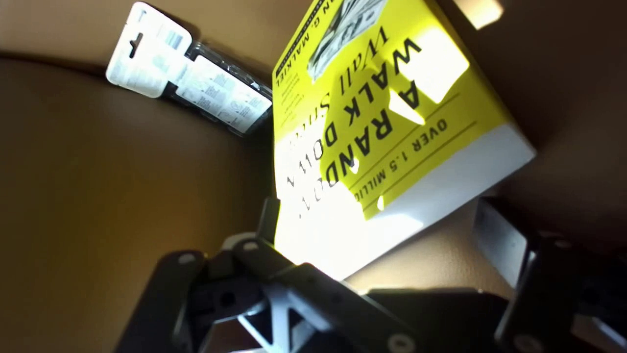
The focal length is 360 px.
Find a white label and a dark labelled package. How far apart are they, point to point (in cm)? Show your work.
White label: at (221, 94), depth ≈ 41.0 cm
Dark labelled package: at (164, 65), depth ≈ 38.3 cm
Gap across the image ≈ 5.9 cm
Depth gap = 41.0 − 38.3 = 2.7 cm
Distance = √(gap across the image² + depth gap²) = √(5.9² + 2.7²) = 6.5 cm
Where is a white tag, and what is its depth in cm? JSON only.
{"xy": [142, 72], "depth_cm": 38.7}
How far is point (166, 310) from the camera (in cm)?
8.7
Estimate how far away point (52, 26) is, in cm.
34.6
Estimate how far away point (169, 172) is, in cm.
36.6
